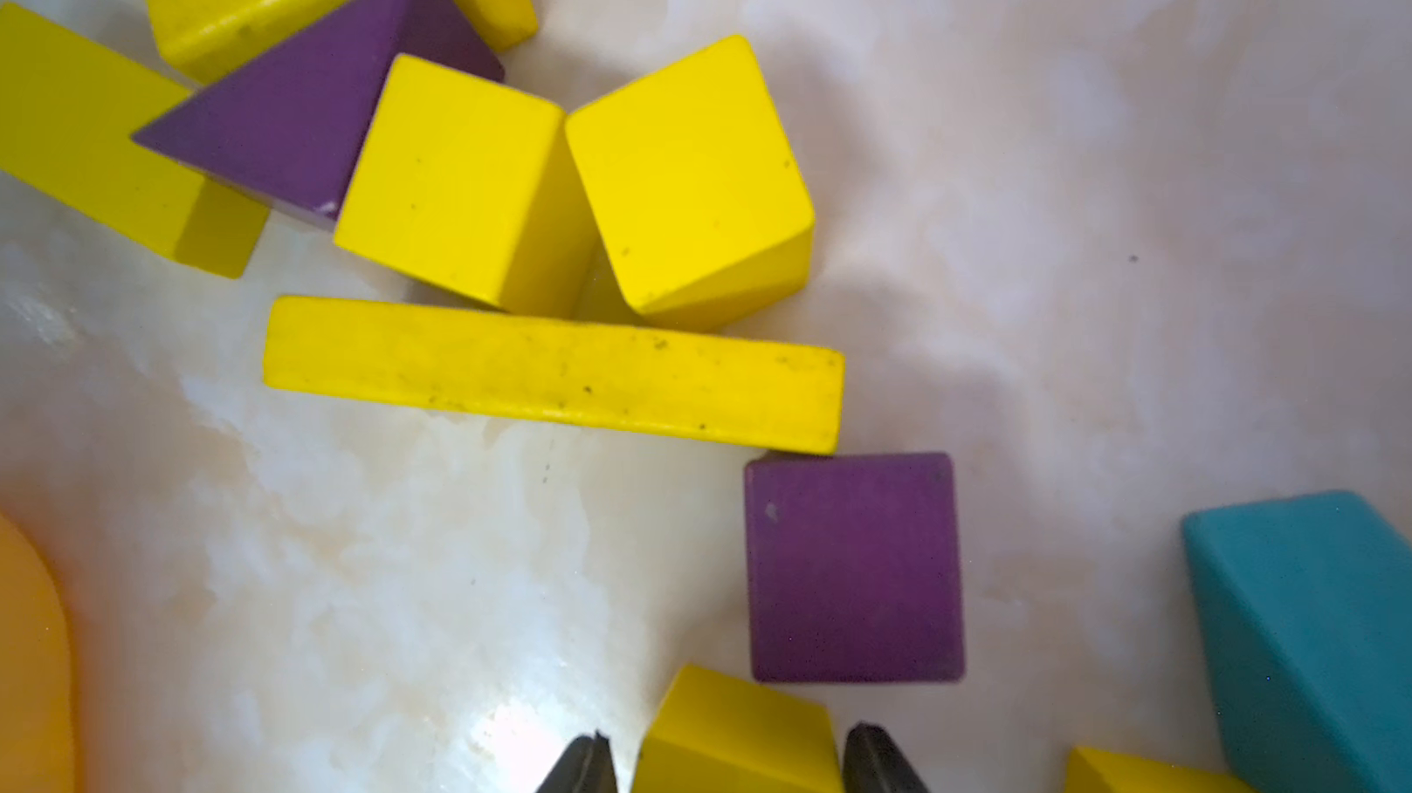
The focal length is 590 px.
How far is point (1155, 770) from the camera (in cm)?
9.7
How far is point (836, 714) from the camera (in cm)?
10.9
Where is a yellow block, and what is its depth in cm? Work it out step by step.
Position in the image: (53, 106)
Edge pixels: (82, 212), (154, 73)
Apparent span = sqrt((154 - 82)^2 + (212 - 73)^2) = 157 px
Physical span ≈ 2.9 cm
Distance = focal length * physical span / apparent span = 590 * 2.9 / 157 = 10.9 cm
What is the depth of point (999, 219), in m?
0.109
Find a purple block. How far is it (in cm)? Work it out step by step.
Position in the image: (857, 604)
Edge pixels: (749, 574), (959, 566)
Apparent span = sqrt((959 - 749)^2 + (574 - 566)^2) = 210 px
Physical span ≈ 2.9 cm
Distance = focal length * physical span / apparent span = 590 * 2.9 / 210 = 8.1 cm
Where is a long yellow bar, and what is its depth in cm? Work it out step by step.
Position in the image: (693, 386)
Edge pixels: (267, 336), (841, 404)
Apparent span = sqrt((841 - 267)^2 + (404 - 336)^2) = 578 px
Physical span ≈ 8.9 cm
Distance = focal length * physical span / apparent span = 590 * 8.9 / 578 = 9.1 cm
